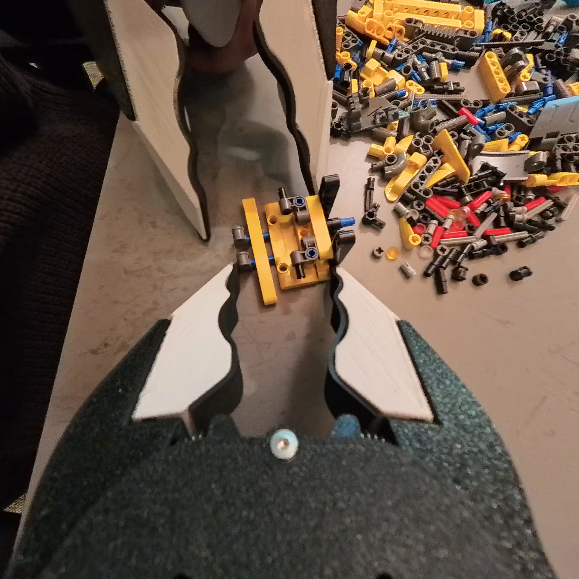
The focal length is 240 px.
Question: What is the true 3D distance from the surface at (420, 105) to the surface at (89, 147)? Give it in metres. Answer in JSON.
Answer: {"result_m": 0.242}

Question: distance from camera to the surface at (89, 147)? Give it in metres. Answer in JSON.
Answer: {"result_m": 0.179}

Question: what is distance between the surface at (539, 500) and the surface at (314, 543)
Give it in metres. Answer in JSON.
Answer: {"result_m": 0.174}

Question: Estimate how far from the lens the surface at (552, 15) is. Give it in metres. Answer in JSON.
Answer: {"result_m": 0.208}

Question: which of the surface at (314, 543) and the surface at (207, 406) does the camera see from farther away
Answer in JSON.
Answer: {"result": "surface at (207, 406)"}

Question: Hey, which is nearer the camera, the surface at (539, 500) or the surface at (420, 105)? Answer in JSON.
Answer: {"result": "surface at (539, 500)"}

